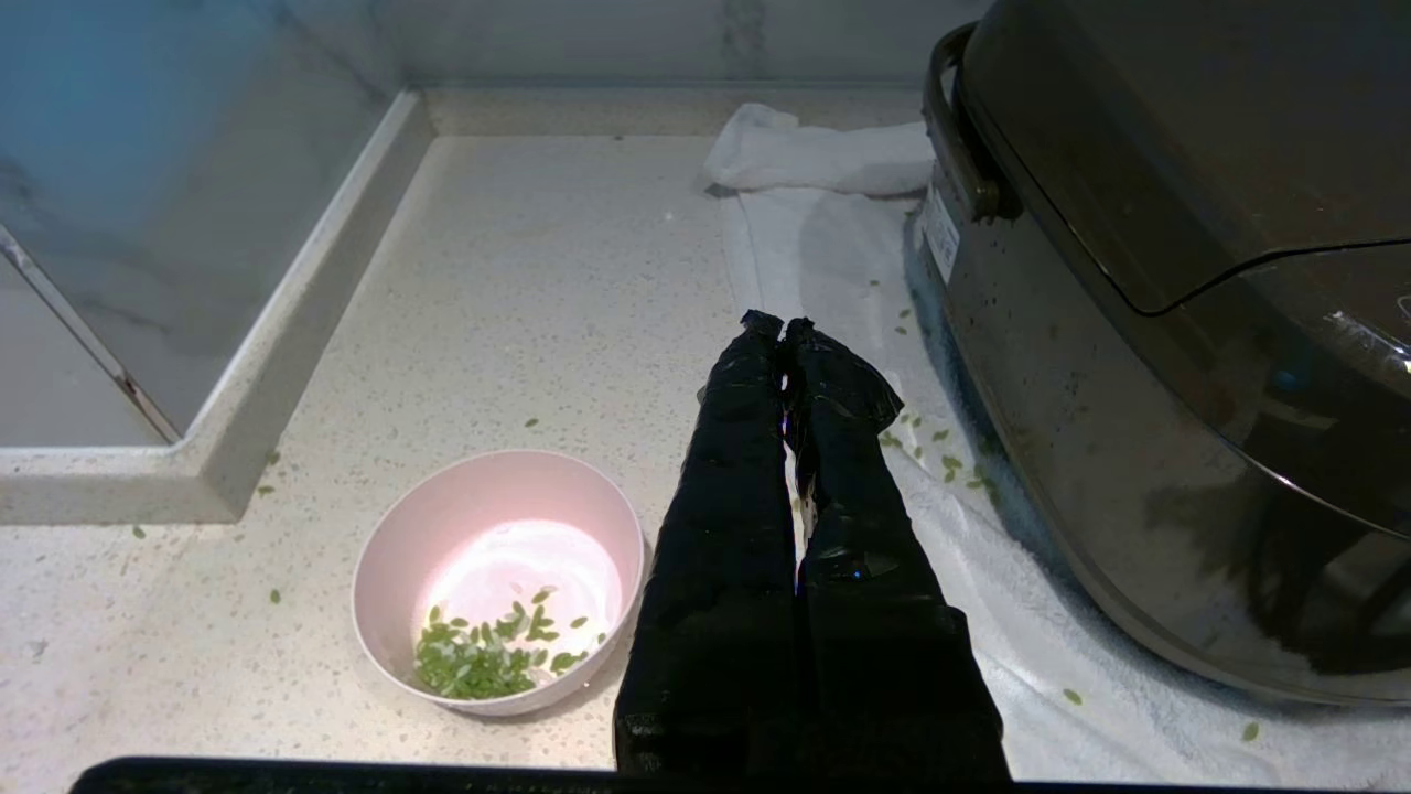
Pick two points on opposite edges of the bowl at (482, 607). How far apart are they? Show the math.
Actual size ≈ 11.8 cm
Endpoints: (424, 699), (577, 458)
Apparent size = √((577 - 424)² + (699 - 458)²) = 285 px
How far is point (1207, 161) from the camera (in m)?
0.217
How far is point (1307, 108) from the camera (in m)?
0.229
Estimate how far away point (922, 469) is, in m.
0.380
